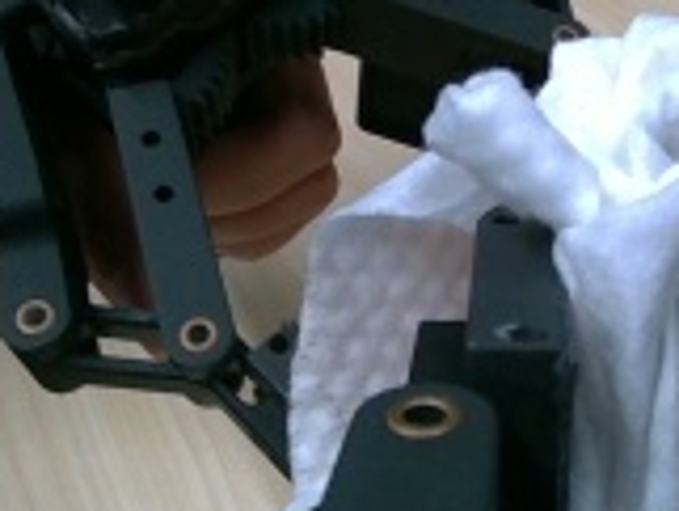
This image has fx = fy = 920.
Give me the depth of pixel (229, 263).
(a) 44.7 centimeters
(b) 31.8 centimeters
(b)

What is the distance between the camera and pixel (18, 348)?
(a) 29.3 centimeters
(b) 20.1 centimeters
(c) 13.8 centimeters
(c)

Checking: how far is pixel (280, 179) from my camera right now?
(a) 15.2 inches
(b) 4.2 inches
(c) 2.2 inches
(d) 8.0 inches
(d)

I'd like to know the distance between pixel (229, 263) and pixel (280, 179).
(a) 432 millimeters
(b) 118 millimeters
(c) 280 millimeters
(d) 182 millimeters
(b)

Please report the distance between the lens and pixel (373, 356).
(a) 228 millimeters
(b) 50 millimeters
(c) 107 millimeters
(c)

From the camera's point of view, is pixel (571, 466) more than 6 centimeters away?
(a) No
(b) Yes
(b)

